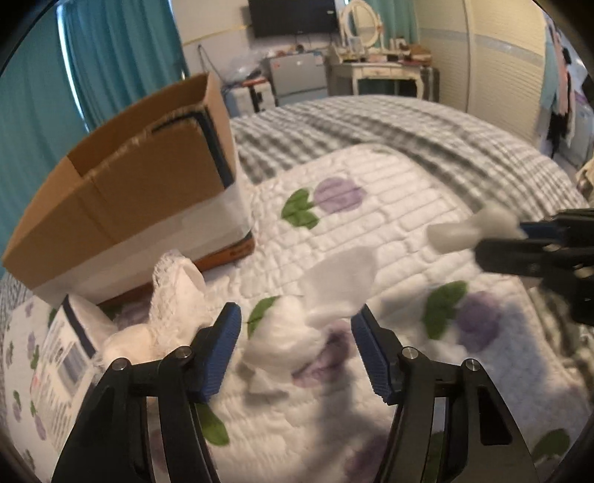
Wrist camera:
Tell me if pixel (405, 196) is nearer to the camera than 4 in. True or false?
False.
Looking at this photo, what's the depth of pixel (422, 211), in inches? A rough figure will do.
Roughly 6 in from the viewpoint.
What's the spatial distance between pixel (296, 95) and pixel (240, 265), in inches? A rough figure will do.
Somewhere around 60 in.
How much more depth does pixel (296, 95) have than pixel (441, 278), in inches? A rough figure will do.
Something like 46 in.
Pixel (476, 152) — depth, in inches? A rough figure will do.
Roughly 8 in.
